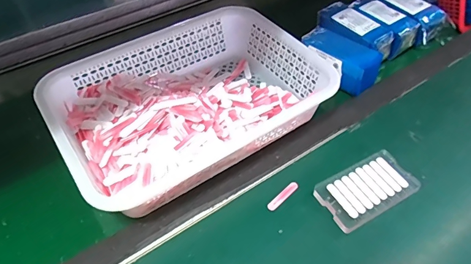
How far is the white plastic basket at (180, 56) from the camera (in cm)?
56.0
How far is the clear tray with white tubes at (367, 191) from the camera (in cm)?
49.2
